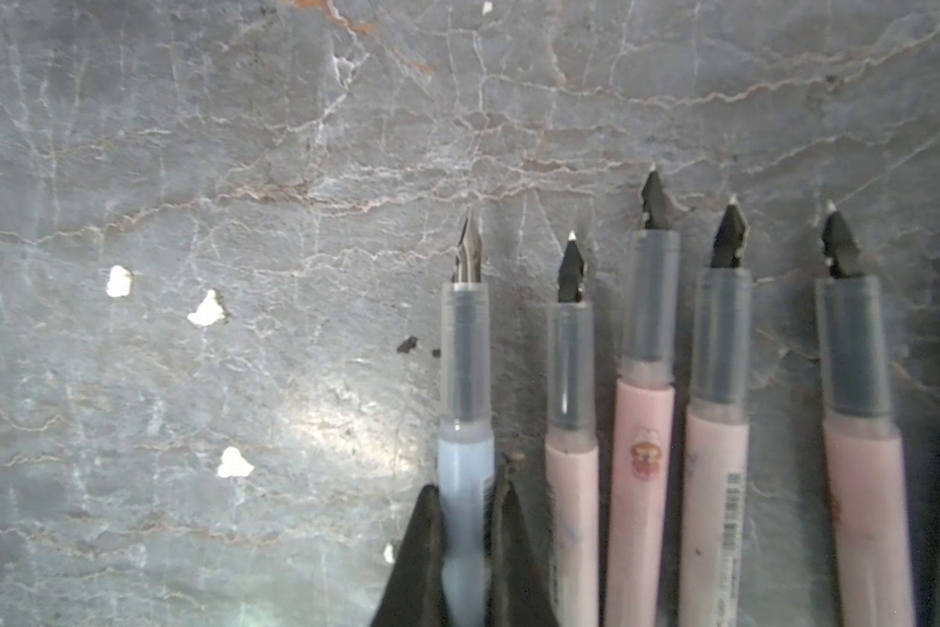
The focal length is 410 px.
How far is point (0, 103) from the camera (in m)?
0.122
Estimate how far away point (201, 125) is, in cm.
11.2
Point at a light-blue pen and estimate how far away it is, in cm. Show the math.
Pixel: (464, 426)
Edge pixels: (439, 433), (492, 433)
Apparent size = 492 − 439 = 53 px
Actual size ≈ 1.2 cm
Depth = focal length × actual size ÷ apparent size = 410 × 1.2 ÷ 53 = 9.3 cm
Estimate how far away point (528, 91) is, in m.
0.100
